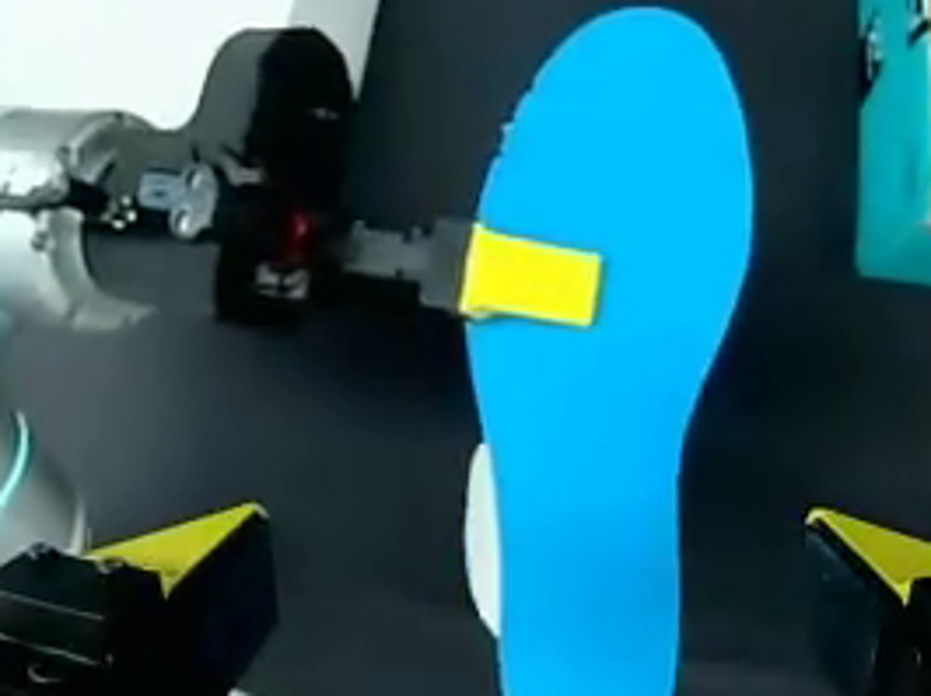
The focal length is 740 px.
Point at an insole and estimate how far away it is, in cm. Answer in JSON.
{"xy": [624, 162], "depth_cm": 23.6}
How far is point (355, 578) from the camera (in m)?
0.519
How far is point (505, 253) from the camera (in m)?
0.218
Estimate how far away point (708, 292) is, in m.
0.223
